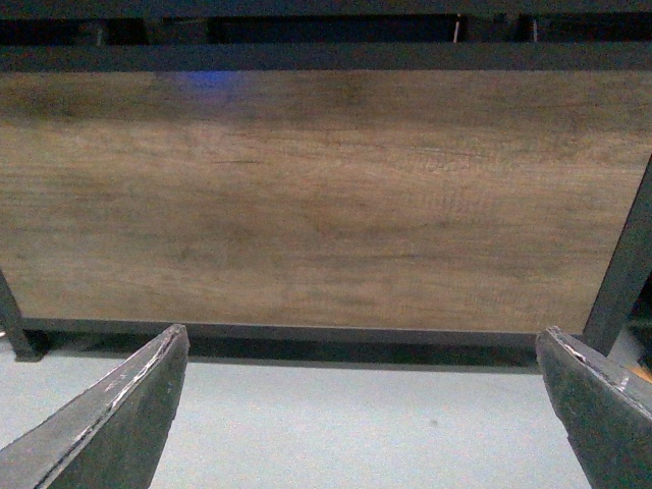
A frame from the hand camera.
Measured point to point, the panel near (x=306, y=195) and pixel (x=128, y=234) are 26.9 cm apart.
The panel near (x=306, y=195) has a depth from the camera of 53.8 cm.
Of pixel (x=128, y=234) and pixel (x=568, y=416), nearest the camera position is pixel (x=568, y=416).
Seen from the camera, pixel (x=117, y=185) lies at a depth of 54.6 cm.
